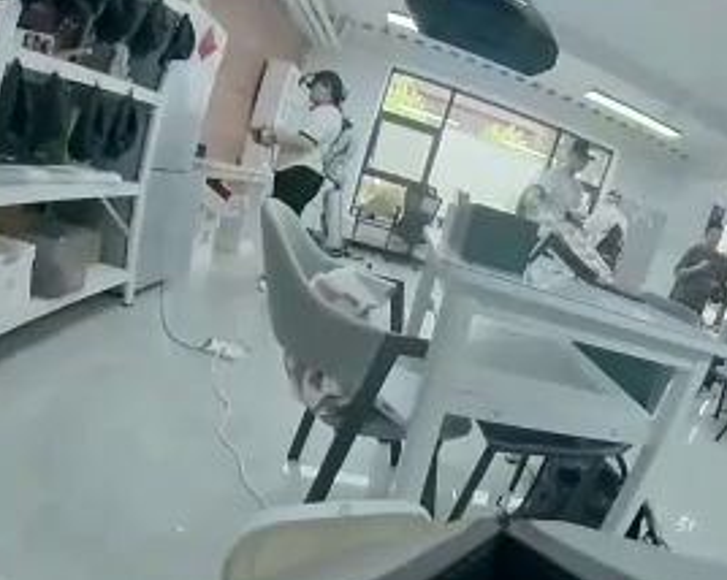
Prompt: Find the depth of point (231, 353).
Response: It's 74.2 inches away.

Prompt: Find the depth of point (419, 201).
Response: It's 193.2 inches away.

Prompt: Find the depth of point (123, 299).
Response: It's 84.0 inches away.

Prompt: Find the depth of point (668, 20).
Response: It's 88.5 inches away.

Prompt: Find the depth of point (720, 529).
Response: It's 41.1 inches away.

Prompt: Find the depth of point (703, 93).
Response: It's 114.9 inches away.

